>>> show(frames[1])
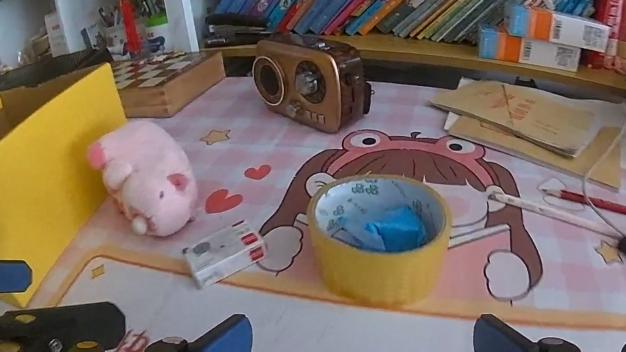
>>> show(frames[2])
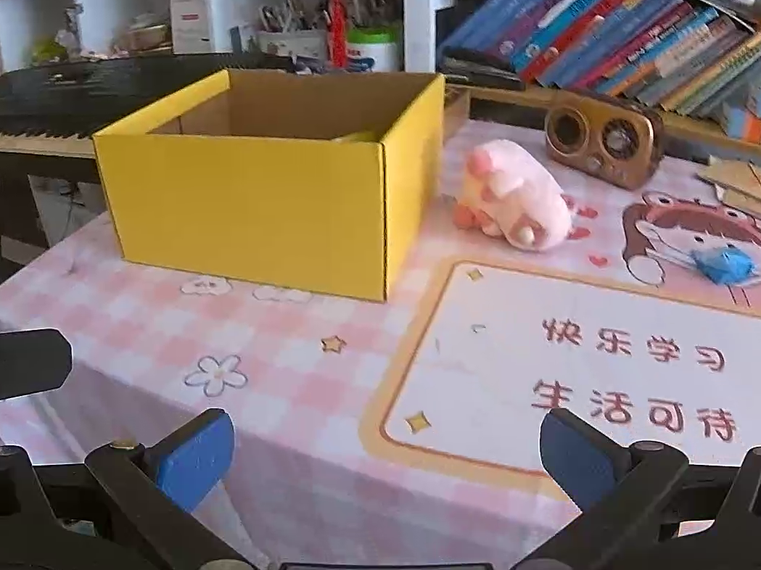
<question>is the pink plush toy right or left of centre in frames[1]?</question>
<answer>left</answer>
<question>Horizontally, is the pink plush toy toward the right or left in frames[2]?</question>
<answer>right</answer>
